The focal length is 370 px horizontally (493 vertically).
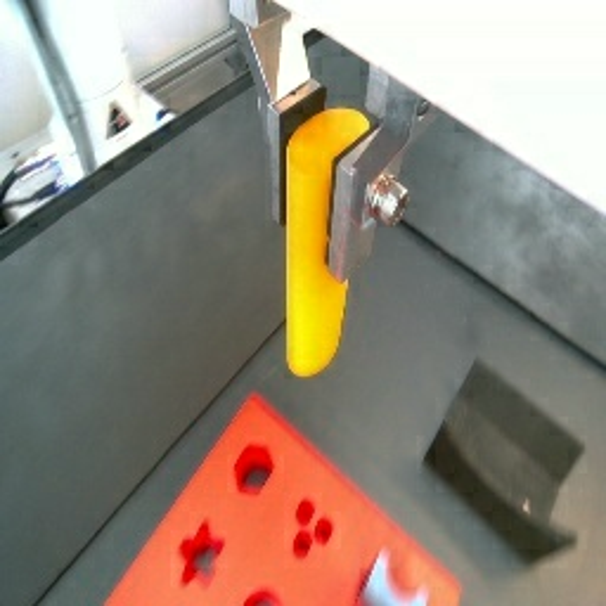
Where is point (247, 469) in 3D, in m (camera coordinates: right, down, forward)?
(-0.049, 0.124, 0.373)

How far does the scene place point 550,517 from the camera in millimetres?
367

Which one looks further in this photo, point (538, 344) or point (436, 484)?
point (538, 344)

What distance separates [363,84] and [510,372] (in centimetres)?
36.5

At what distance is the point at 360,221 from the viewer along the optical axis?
11.8 centimetres

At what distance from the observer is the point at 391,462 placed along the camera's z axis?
402 millimetres

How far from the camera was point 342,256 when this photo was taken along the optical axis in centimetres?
12.6

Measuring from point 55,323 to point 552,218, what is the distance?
1.901 feet

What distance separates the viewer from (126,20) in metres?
0.784

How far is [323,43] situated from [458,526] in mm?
478

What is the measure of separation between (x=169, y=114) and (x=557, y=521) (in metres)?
0.697

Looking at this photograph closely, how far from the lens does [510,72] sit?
0.206 feet

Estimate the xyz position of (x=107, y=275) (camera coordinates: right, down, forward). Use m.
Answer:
(-0.188, -0.022, 0.369)

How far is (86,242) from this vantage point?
359 millimetres

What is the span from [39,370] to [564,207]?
0.609 meters

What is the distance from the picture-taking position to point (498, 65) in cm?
6.4

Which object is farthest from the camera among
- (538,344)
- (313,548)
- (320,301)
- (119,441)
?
(538,344)

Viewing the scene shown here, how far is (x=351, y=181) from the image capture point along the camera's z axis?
0.357ft

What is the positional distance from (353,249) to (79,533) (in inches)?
14.69

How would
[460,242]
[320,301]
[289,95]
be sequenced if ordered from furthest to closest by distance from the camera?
[460,242], [320,301], [289,95]

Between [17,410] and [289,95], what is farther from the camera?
[17,410]

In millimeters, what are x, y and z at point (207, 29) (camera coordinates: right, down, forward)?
(-220, -514, 913)
